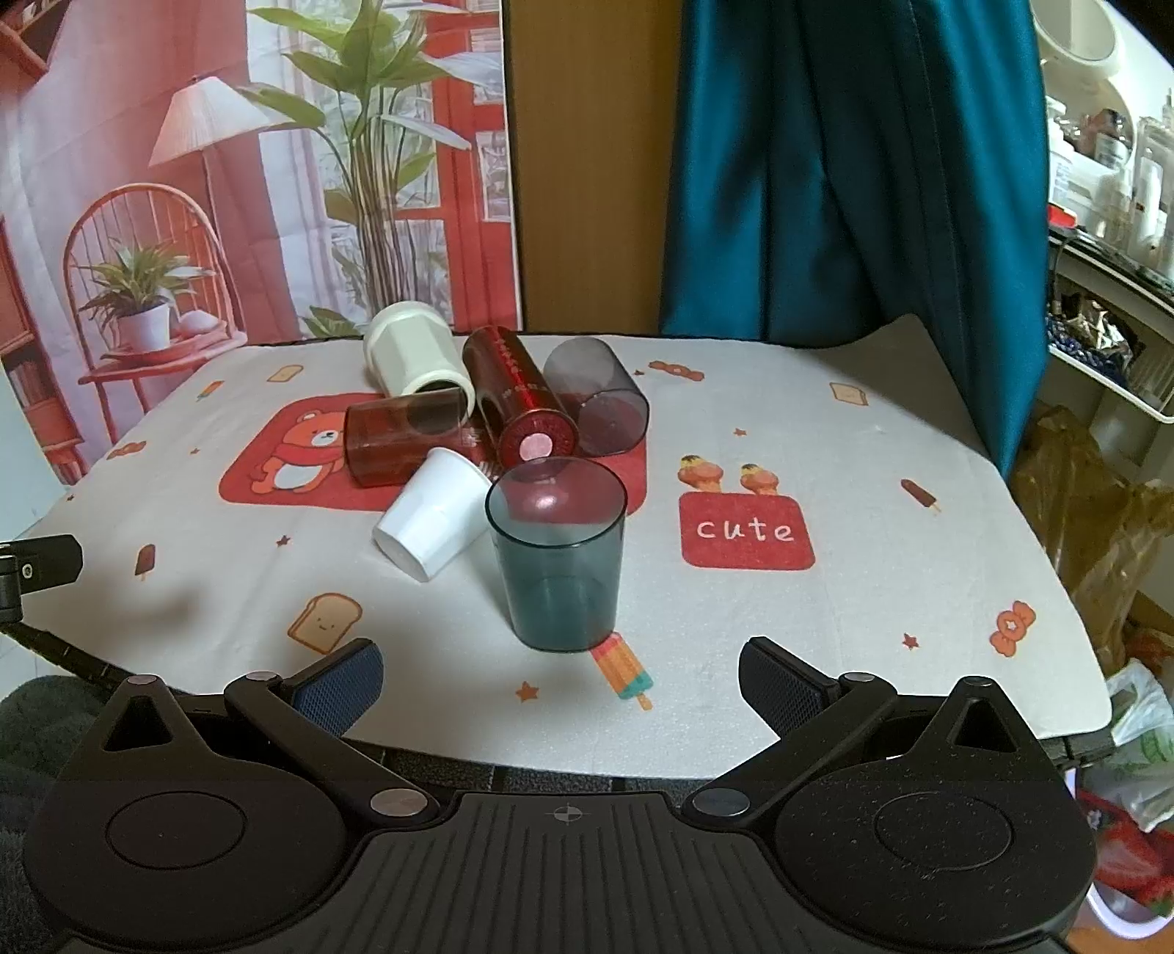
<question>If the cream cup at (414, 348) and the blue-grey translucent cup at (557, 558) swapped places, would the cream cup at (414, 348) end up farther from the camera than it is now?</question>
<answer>No.</answer>
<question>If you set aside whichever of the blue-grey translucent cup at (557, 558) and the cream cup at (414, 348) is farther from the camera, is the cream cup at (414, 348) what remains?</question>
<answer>No.</answer>
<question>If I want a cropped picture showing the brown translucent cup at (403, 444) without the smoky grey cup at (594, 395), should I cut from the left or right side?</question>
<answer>Right.</answer>
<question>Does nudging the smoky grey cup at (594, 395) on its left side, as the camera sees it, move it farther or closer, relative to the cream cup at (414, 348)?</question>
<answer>Farther.</answer>
